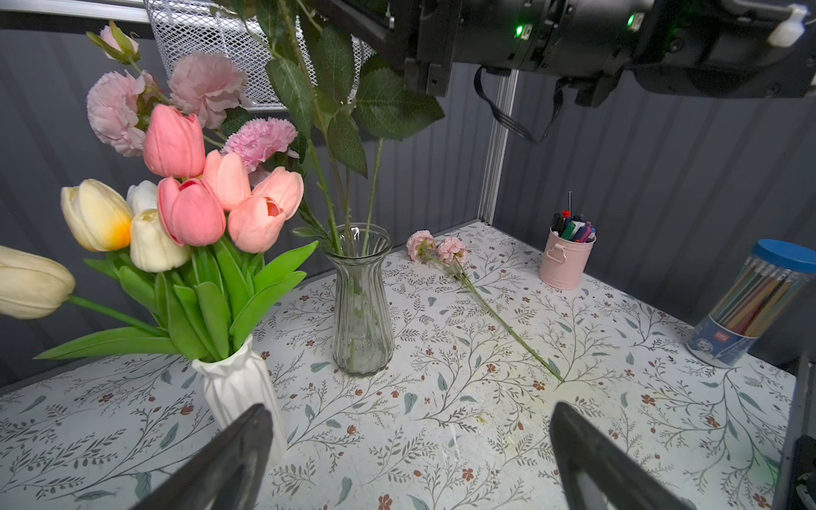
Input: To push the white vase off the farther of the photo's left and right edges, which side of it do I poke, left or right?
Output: left
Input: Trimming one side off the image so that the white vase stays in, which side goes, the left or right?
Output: right
